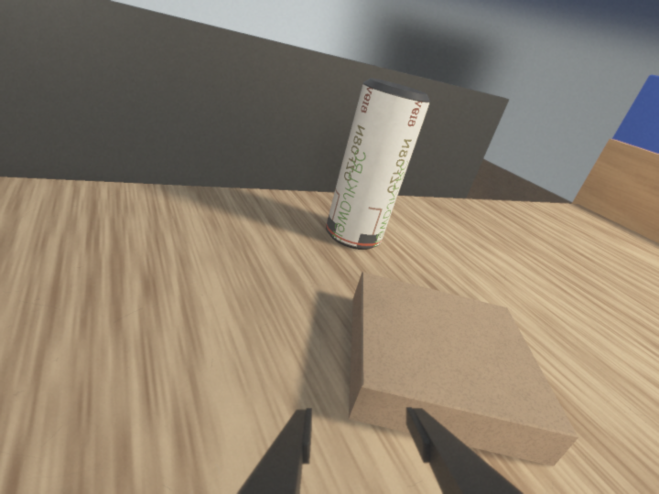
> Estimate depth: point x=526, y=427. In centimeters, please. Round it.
Roughly 18 centimeters.
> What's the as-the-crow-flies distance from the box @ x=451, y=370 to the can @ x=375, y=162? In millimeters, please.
Roughly 166 millimeters.
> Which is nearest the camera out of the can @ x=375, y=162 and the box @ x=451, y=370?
The box is closest.
